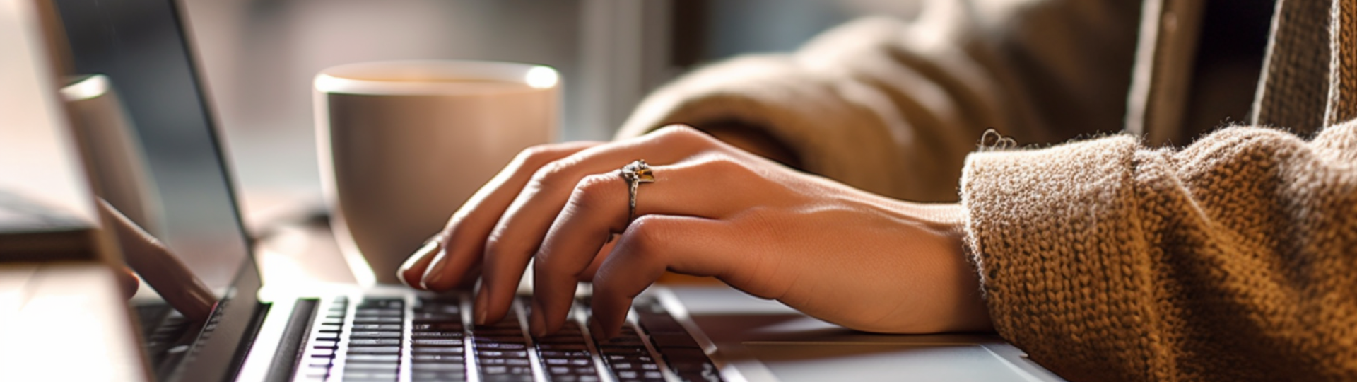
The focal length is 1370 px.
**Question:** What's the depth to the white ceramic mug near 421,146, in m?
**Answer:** I'd say 0.465 metres.

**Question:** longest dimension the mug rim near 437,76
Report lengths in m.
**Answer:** 0.093 metres or so.

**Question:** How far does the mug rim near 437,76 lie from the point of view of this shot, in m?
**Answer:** About 0.530 metres.

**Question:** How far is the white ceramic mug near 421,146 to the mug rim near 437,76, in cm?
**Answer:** Around 7.1 centimetres, point to point.

